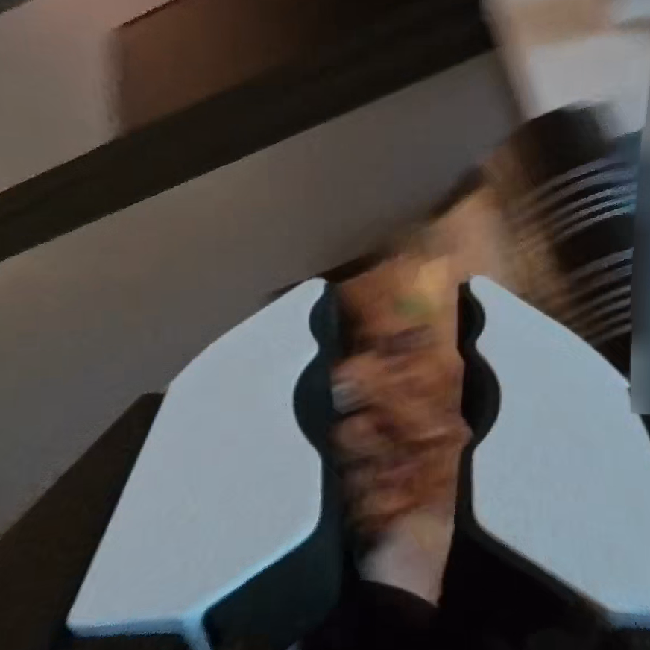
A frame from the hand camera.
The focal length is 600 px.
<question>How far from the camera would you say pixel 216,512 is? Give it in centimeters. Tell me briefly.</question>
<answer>The distance from the camera to pixel 216,512 is 7.7cm.</answer>
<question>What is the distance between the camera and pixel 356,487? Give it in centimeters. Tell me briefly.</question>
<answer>From the lens, pixel 356,487 is about 20.3cm away.</answer>
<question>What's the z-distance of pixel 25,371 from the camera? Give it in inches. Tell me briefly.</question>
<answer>The distance between the lens and pixel 25,371 is 12.7in.</answer>
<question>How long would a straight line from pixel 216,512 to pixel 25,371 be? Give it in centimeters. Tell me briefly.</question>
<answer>distance from pixel 216,512 to pixel 25,371 is roughly 28.0cm</answer>
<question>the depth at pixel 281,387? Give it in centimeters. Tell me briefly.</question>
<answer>Looking through the camera, pixel 281,387 is about 9.6cm away.</answer>
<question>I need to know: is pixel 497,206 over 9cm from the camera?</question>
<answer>yes</answer>
